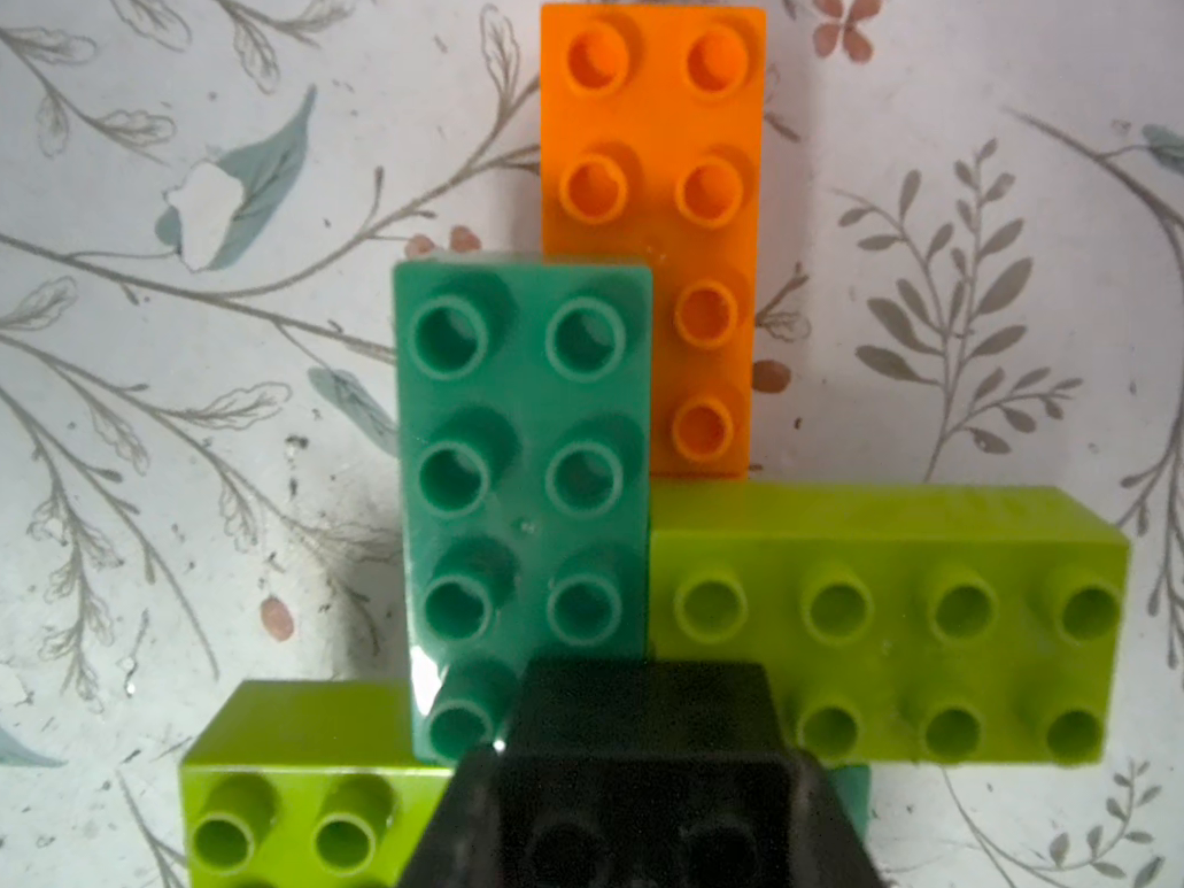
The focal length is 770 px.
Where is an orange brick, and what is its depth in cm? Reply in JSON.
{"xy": [654, 141], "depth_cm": 10.6}
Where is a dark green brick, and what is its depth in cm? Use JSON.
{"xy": [521, 475], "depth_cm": 9.4}
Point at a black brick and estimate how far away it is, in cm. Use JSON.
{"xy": [642, 859], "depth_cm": 8.0}
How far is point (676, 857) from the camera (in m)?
0.079
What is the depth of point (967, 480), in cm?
14.1
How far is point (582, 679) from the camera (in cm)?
9.3
